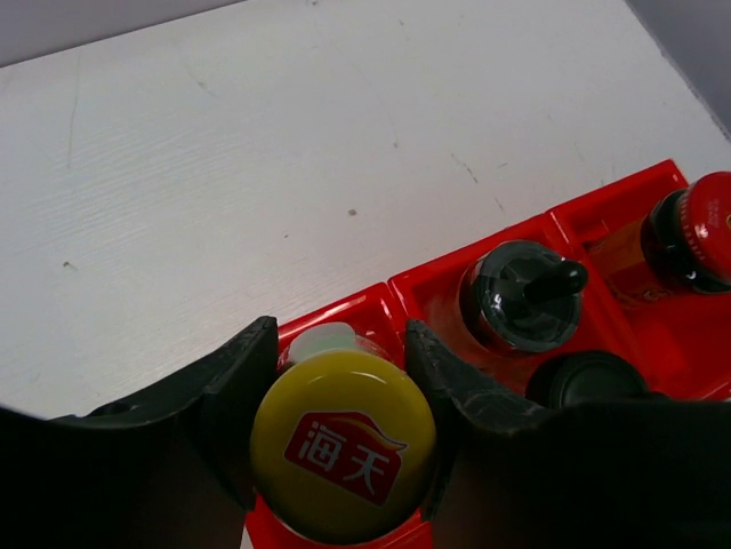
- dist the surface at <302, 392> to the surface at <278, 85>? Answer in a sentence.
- The estimated distance from the surface at <278, 85> to the surface at <302, 392> is 344 mm.
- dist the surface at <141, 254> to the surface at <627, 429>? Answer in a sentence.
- The estimated distance from the surface at <627, 429> to the surface at <141, 254> is 333 mm.
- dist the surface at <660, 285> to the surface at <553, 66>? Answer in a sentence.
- The estimated distance from the surface at <553, 66> to the surface at <660, 285> is 263 mm.
